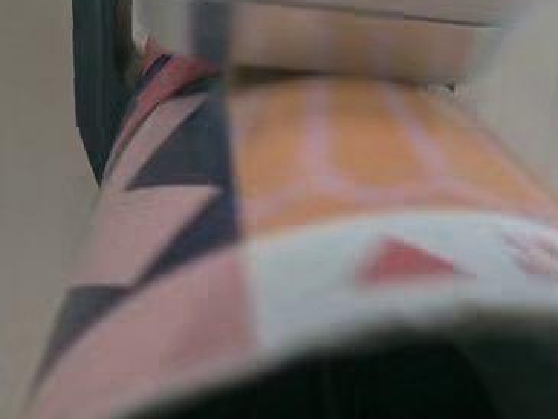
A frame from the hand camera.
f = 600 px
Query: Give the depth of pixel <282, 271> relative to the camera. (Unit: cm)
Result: 4.2 cm
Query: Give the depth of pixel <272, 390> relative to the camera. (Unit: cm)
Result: 8.0 cm
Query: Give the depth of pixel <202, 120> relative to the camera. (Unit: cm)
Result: 6.6 cm
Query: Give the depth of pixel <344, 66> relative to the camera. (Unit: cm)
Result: 7.0 cm
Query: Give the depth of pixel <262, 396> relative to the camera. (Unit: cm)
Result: 7.8 cm
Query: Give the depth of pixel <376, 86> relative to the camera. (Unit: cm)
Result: 6.9 cm
